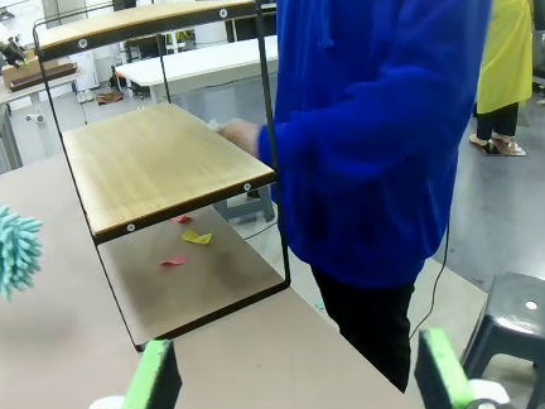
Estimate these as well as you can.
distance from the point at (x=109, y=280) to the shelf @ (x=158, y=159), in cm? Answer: 19.2 cm
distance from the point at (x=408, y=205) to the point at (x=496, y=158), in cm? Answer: 241.4 cm
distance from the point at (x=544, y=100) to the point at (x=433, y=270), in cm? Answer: 289.1 cm
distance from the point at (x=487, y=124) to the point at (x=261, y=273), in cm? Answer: 273.0 cm
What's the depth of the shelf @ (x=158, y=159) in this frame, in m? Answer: 0.561 m
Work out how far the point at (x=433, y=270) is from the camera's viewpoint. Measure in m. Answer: 1.808 m
